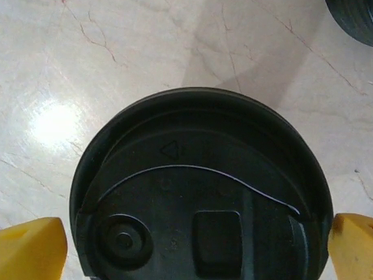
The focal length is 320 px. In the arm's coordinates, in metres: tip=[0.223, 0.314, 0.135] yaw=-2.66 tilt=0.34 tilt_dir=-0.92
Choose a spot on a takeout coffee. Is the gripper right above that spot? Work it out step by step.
Takeout coffee: at (197, 194)
Going straight down, the gripper lands at: (196, 234)
Error right in the image ≈ 0.000 m
Error up in the image ≈ 0.013 m
Image right, in the arm's axes = (cos(yaw), sin(yaw)) = (cos(-2.66), sin(-2.66)) = (-0.886, -0.463)
Image up, in the arm's axes = (-sin(yaw), cos(yaw)) = (0.463, -0.886)
Move = error right × image right + error up × image up = 0.000 × (-0.886, -0.463) + 0.013 × (0.463, -0.886) = (0.006, -0.012) m
New position = tip + move = (0.223, 0.314) + (0.006, -0.012) = (0.229, 0.302) m
Length of the move = √(0.006² + (-0.012)²) = 0.013 m
Lined up (within 0.02 m)? 0.013 < 0.02, so yes
